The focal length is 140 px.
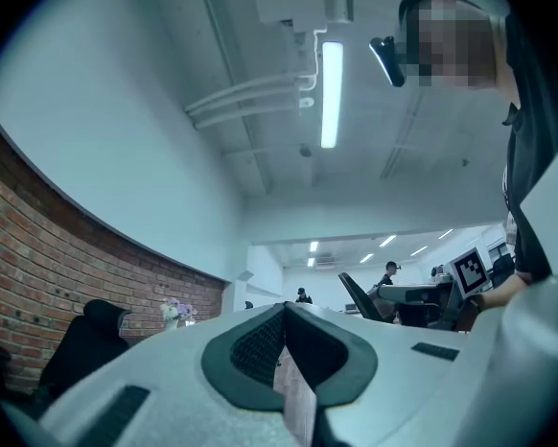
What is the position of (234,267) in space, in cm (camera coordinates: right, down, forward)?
(-69.9, 68.0, 215.4)

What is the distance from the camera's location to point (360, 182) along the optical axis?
9.065 feet

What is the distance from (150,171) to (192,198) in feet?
1.762

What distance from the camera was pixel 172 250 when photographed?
3.466 feet

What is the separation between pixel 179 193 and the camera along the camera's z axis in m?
1.199

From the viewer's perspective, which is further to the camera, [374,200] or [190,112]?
[374,200]

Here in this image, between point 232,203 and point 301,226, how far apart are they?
1.231m

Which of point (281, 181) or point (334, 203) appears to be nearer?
point (334, 203)

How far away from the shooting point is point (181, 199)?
1.227 m

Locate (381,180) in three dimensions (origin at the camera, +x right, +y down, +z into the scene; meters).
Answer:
(2.196, -0.945, 2.725)

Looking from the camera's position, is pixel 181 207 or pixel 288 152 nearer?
pixel 181 207

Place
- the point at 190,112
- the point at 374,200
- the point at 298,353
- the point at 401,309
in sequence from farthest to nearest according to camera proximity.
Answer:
1. the point at 374,200
2. the point at 190,112
3. the point at 401,309
4. the point at 298,353

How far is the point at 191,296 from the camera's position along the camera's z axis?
1332mm

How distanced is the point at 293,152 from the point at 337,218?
134.1 centimetres

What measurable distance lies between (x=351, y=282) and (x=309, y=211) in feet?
7.939

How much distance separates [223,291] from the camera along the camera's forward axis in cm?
200.3

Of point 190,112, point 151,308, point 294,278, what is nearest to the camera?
point 151,308

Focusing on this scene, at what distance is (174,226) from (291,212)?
6.308 ft

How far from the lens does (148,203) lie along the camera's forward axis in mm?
857

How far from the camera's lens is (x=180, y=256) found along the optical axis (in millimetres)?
1144

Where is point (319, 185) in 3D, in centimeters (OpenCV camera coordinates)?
(82.3, -77.3, 285.5)

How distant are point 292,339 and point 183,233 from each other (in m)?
1.451

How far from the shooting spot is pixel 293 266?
18.102 ft
